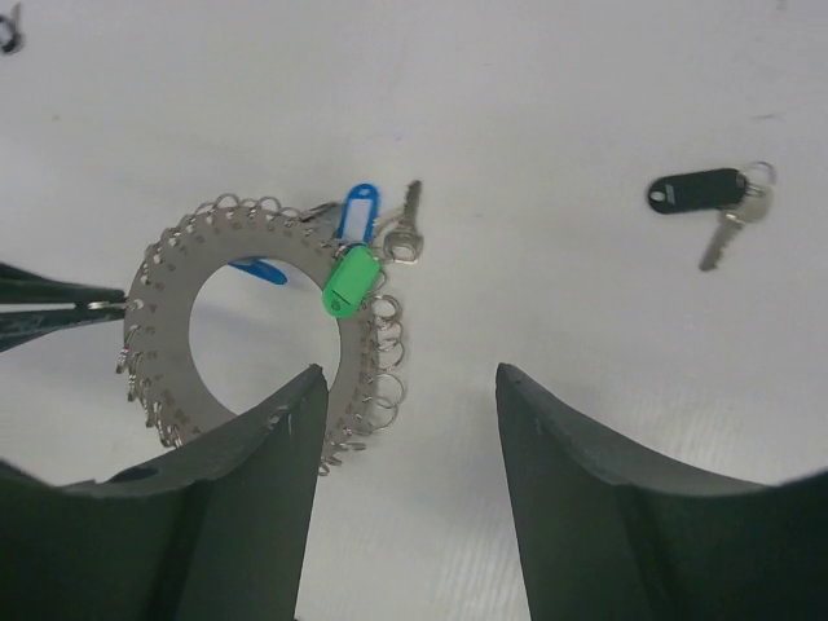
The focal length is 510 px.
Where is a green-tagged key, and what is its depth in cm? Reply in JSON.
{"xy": [352, 278], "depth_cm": 27.6}
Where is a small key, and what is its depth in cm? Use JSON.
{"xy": [404, 242], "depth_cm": 31.3}
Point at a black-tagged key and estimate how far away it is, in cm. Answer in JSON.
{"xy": [717, 188], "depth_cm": 26.2}
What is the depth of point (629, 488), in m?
0.063
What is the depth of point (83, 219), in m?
0.399
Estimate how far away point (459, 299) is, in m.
0.297
